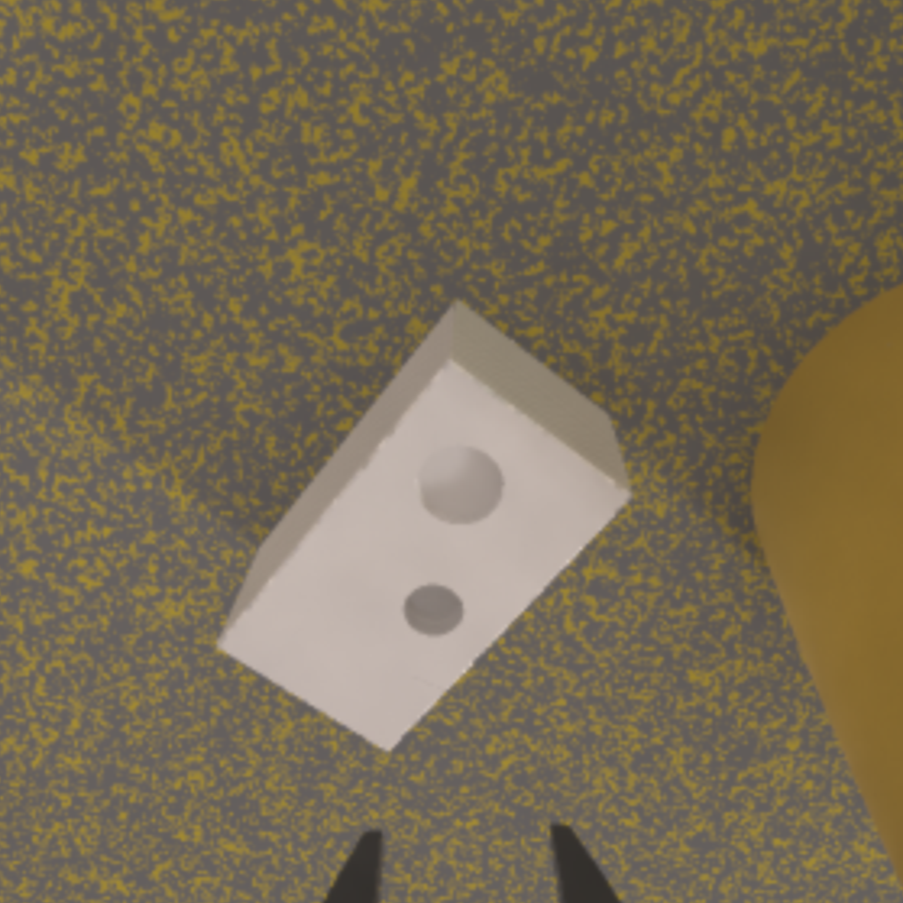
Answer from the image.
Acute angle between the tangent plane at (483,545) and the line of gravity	90 deg
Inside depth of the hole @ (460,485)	0.3 centimetres
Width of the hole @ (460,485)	1.3 centimetres
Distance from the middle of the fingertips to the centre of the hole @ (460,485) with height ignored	4.2 centimetres
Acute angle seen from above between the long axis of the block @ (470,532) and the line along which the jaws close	51 deg
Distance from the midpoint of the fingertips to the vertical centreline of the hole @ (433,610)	2.1 centimetres
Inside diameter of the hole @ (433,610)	1.0 centimetres
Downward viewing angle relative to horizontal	66 deg
